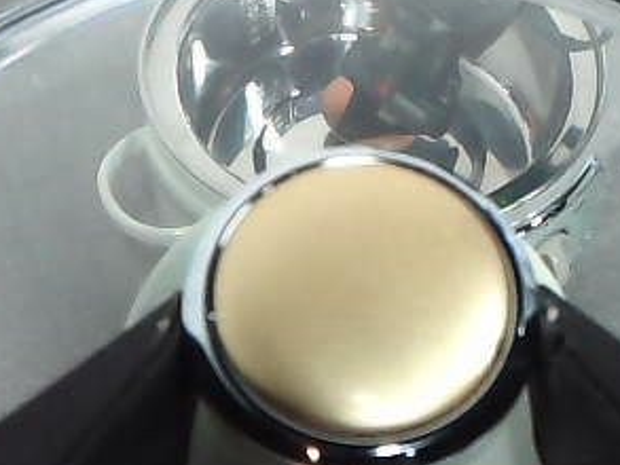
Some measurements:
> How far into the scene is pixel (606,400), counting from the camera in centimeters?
9.8 cm
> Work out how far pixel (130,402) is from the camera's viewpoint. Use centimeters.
10.2 cm
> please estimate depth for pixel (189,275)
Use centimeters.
11.4 cm
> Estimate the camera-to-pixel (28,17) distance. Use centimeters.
19.4 cm
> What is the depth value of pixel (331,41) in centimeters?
22.3 cm
